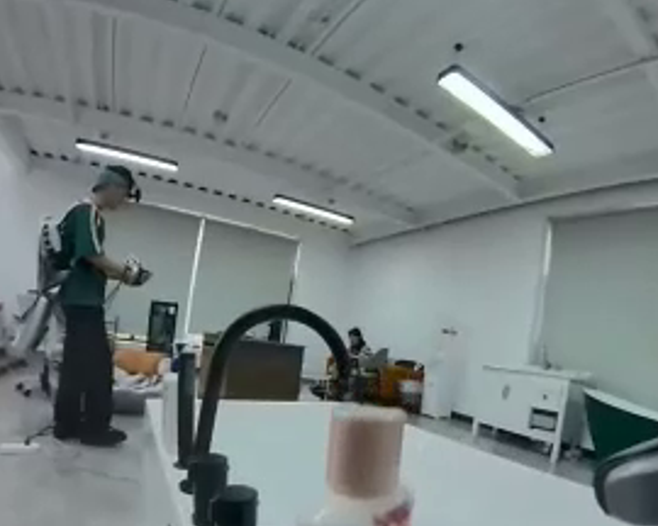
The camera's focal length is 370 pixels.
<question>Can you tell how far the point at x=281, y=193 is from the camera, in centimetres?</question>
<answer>553.3</answer>
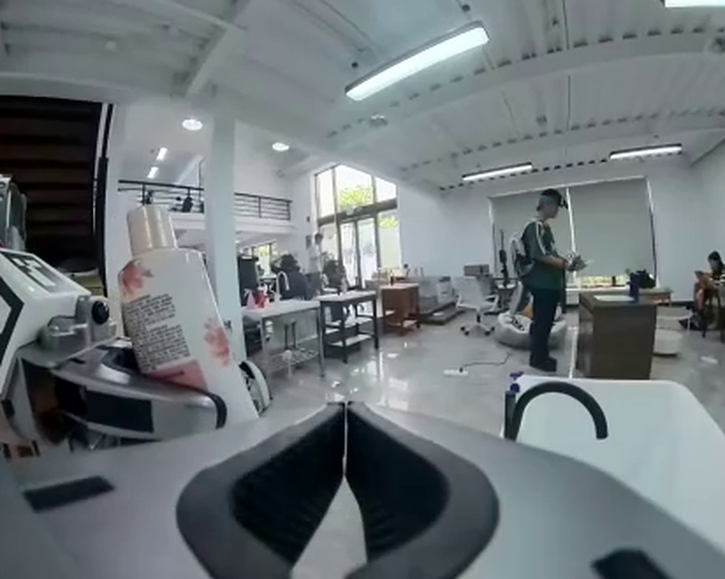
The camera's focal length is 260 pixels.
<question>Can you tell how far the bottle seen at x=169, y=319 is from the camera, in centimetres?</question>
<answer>12.7</answer>
